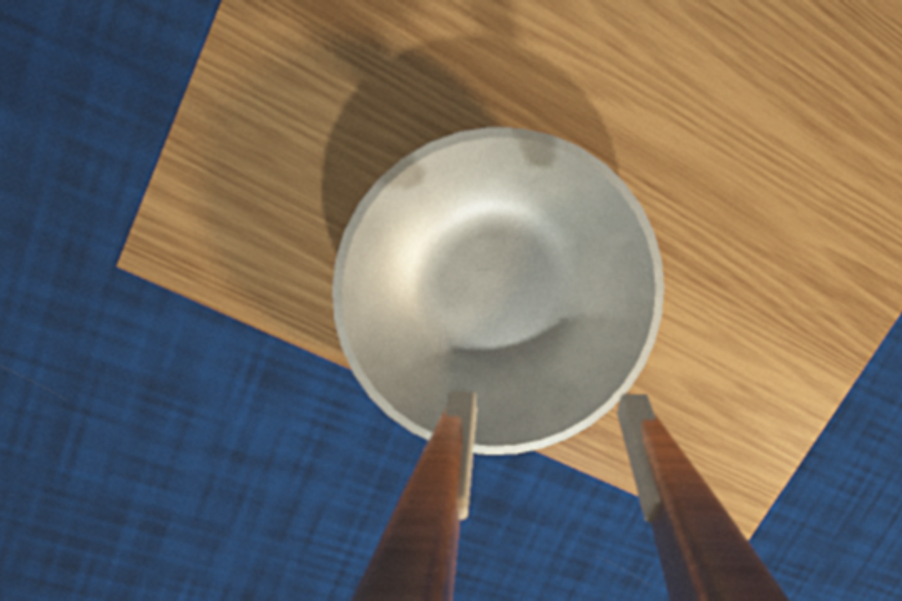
the depth at the bowl at x=498, y=287?
a: 11 centimeters
b: 17 centimeters
c: 42 centimeters
d: 27 centimeters
b
am I lined up on the bowl at x=498, y=287 to within 3 centimeters
a: Yes
b: No
a
Teleop here — fingers closer to the spot at pixel x=149, y=503 or the spot at pixel x=187, y=423?
a: the spot at pixel x=187, y=423
b: the spot at pixel x=149, y=503
a
State the lateral offset of the spot at pixel x=717, y=474 with respect to the gripper tips.
a: right 9 centimeters
b: left 9 centimeters
a
In the approach direction, what's the distance between the fingertips and the spot at pixel x=717, y=474?
a: 5 centimeters
b: 3 centimeters
a
